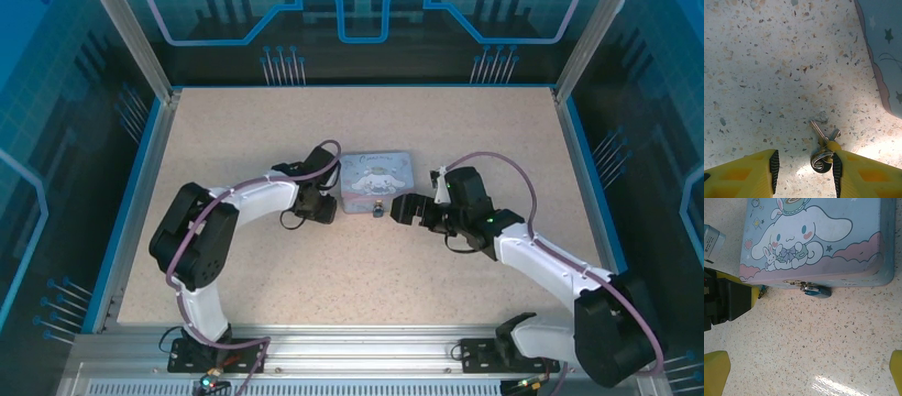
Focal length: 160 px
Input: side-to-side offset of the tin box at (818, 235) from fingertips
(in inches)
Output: right by 0.3 inches
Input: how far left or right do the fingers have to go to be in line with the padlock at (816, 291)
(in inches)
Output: right by 0.4 inches
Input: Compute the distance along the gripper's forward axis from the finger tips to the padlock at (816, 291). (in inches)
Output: about 4.1 inches
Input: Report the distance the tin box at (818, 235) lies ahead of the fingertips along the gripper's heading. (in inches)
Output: about 3.2 inches
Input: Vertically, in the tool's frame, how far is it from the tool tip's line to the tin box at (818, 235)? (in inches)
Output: up by 2.3 inches
